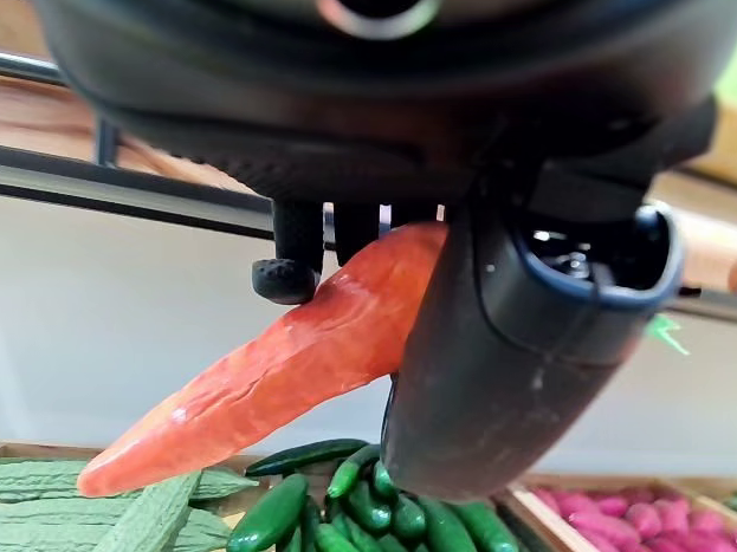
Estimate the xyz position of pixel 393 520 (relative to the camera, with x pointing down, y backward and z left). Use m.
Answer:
(0.292, -0.418, -0.030)

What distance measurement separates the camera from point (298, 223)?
12.9 centimetres

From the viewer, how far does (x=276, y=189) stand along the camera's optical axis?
87 mm

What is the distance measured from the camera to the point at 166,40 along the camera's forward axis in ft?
0.140

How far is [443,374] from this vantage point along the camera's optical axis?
0.228 ft

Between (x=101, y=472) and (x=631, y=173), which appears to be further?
(x=101, y=472)

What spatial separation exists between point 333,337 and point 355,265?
2.4cm

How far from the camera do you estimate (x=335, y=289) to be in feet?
0.378

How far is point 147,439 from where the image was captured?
0.395ft

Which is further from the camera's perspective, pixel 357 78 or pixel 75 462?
pixel 75 462

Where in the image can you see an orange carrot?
[286,361]

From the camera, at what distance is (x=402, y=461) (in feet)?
0.291

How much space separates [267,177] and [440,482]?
0.079m

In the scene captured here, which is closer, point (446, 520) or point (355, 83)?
point (355, 83)

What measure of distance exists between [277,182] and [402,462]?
73mm

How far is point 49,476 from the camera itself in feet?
1.328

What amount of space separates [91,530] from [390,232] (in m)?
0.461

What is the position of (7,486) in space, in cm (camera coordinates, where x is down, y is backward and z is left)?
(22.4, -38.5, 38.3)
